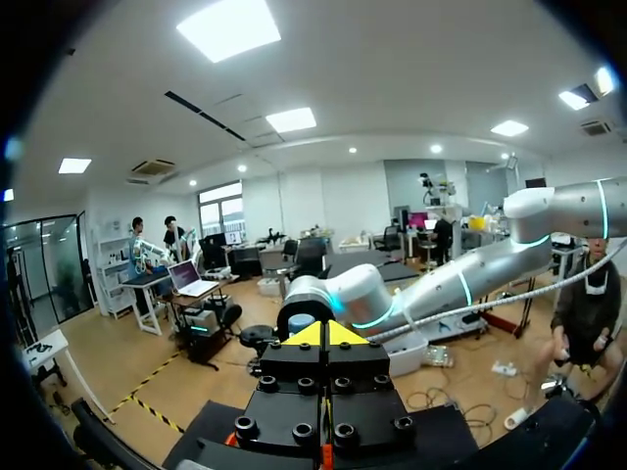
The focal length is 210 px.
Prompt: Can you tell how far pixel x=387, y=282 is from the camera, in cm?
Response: Approximately 143.6 cm.

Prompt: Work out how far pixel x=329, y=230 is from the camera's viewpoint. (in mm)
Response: Pixel x=329, y=230 sits about 4684 mm away.

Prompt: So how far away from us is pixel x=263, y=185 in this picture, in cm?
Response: 493.6 cm from the camera.

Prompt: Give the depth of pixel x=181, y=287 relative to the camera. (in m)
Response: About 1.523 m.

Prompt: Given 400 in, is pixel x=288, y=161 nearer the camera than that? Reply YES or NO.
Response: YES

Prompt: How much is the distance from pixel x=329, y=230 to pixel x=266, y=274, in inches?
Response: About 68.9 in, straight-line.

